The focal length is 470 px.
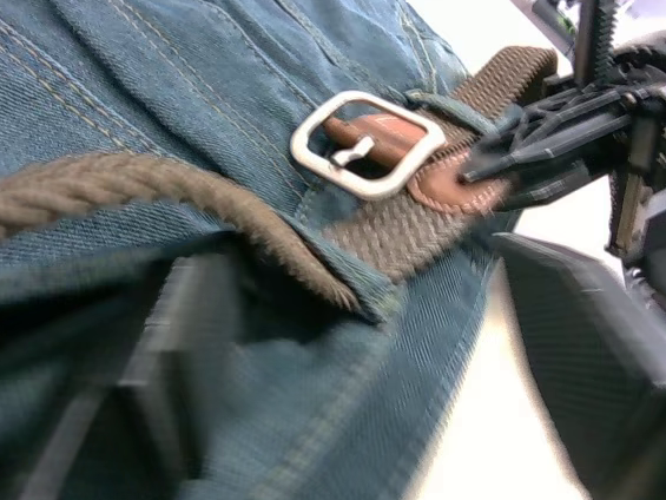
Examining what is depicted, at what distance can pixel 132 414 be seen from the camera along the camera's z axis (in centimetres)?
6.1

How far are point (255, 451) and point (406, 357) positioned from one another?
5.5 centimetres

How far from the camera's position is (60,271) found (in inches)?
3.68

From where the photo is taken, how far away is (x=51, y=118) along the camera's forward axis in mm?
121

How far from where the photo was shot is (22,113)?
118 millimetres

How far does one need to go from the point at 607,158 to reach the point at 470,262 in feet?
0.229

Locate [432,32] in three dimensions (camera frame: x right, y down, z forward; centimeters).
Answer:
(7.3, -16.1, 34.2)

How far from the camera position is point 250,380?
11.2 cm

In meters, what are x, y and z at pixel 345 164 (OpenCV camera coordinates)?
(0.005, -0.031, 0.167)

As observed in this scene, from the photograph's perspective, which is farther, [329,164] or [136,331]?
[329,164]

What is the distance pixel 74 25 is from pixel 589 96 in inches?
7.45

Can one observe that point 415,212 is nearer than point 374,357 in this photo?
No

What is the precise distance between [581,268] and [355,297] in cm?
6.6

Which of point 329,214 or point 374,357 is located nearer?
point 374,357

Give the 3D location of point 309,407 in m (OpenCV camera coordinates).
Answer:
(-0.006, 0.039, 0.115)

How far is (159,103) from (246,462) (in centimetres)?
10.6

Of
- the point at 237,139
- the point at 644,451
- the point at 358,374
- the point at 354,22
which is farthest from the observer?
the point at 354,22

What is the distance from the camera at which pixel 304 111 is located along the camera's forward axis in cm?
18.6

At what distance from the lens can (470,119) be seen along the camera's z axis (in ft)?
0.648

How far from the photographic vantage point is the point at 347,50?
24.6 centimetres

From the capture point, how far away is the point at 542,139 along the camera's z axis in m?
0.174

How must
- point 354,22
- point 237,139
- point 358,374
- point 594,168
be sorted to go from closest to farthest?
1. point 358,374
2. point 237,139
3. point 594,168
4. point 354,22

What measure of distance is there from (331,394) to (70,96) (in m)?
0.108
